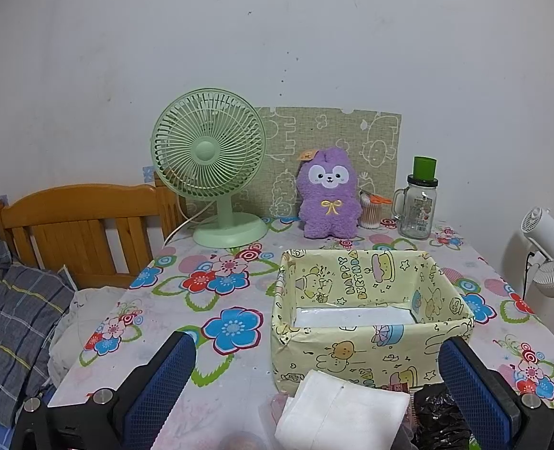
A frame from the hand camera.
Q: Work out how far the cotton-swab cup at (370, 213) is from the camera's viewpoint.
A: 67.3 centimetres.
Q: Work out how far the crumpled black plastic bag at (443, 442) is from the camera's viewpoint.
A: 15.5 centimetres.
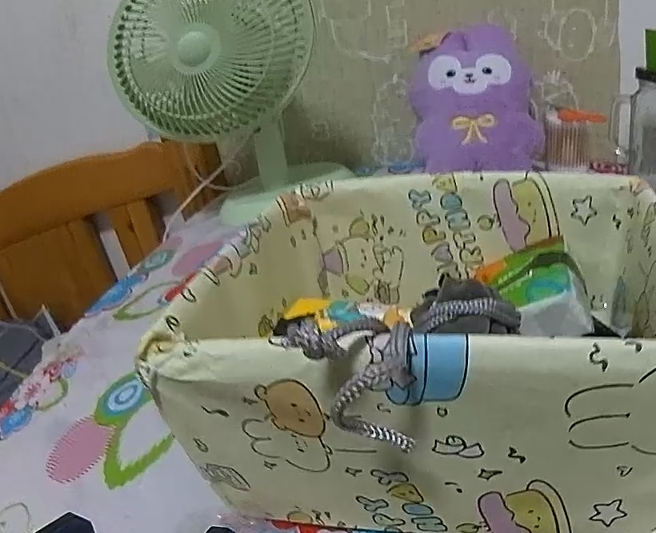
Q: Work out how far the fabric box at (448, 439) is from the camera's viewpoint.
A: 13.4 centimetres.
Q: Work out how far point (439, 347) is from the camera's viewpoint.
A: 12.1 centimetres.
